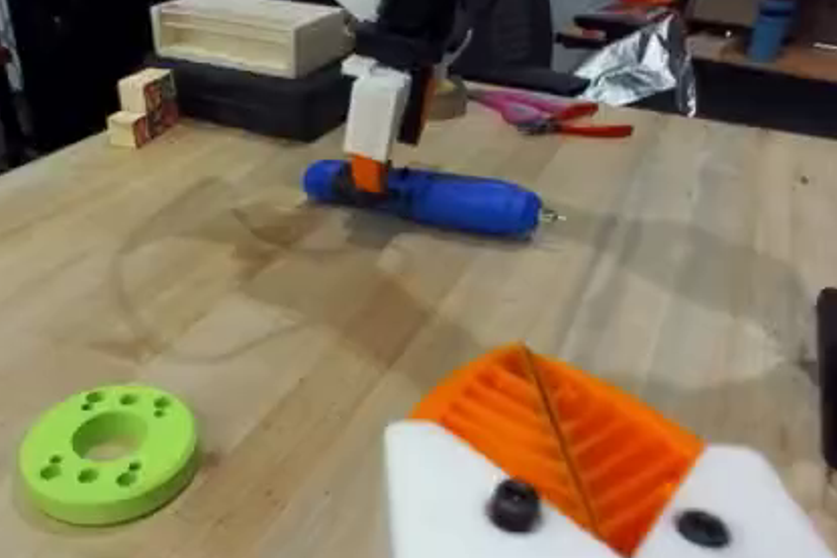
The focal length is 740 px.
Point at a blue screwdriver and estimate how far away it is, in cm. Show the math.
Position in the image: (461, 203)
Opposite edges: (303, 180), (559, 217)
Apparent span = sqrt((559 - 303)^2 + (217 - 180)^2) = 259 px
Actual span ≈ 22.9 cm
Distance from the camera = focal length * actual span / apparent span = 740 * 22.9 / 259 = 65.4 cm
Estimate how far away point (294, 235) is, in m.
0.611
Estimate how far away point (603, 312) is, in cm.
52.4
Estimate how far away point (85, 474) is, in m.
0.360
